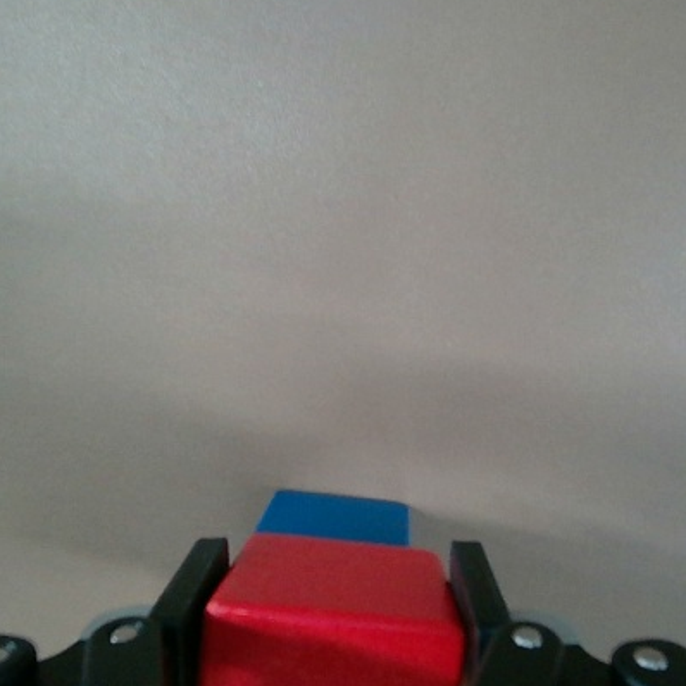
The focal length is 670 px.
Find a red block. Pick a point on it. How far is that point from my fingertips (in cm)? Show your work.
Where the fingertips would meet: at (345, 578), depth ≈ 16.4 cm
Red block: at (328, 645), depth ≈ 12.7 cm
Forward = object depth - fingertip depth = 12.7 - 16.4 = -3.7 cm
Right of the fingertips ≈ -0.1 cm
Down from the fingertips ≈ 0.0 cm
Straight-line distance = √(forward² + right² + down²) = √((-3.7)² + (-0.1)² + 0.0²) = 3.7 cm
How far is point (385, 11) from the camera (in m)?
0.223
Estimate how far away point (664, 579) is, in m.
0.246
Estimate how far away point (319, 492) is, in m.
0.244
